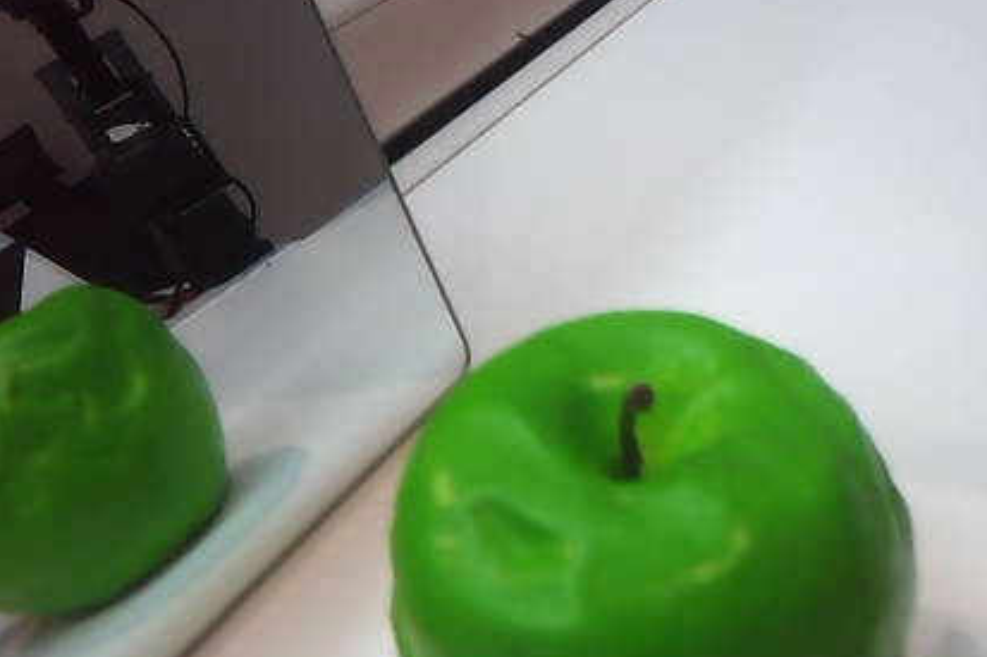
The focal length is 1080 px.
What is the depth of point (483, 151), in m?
0.361
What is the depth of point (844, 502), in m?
0.145
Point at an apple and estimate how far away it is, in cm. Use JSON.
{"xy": [651, 579], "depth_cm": 13.4}
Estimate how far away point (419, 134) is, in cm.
37.3
